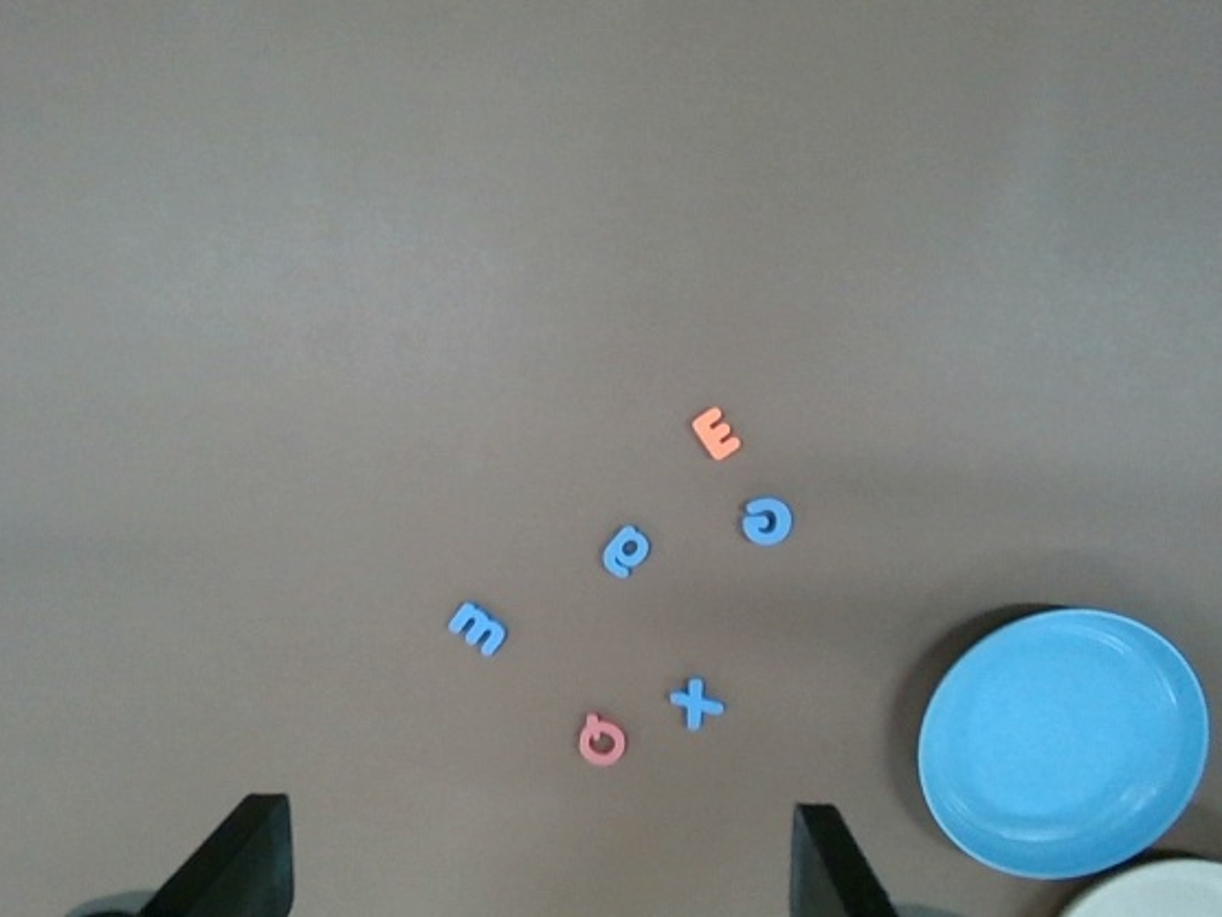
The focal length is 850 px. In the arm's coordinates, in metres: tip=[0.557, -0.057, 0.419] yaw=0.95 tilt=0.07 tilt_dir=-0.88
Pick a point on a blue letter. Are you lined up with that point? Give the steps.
Blue letter: pixel (473, 623)
Spot straight below the gripper: (591, 518)
Error right in the image ≈ -0.084 m
Error up in the image ≈ -0.073 m
Image right, in the arm's axes = (cos(yaw), sin(yaw)) = (cos(0.95), sin(0.95)) = (0.582, 0.813)
Image up, in the arm's axes = (-sin(yaw), cos(yaw)) = (-0.813, 0.582)
Move = error right × image right + error up × image up = -0.084 × (0.582, 0.813) + (-0.073) × (-0.813, 0.582) = (0.010, -0.111) m
Goal = tip + move = (0.557, -0.057) + (0.010, -0.111) = (0.567, -0.168) m
Distance to move = √(0.010² + (-0.111)²) = 0.111 m
Lined up (within 0.02 m)? 0.111 ≥ 0.02, so no
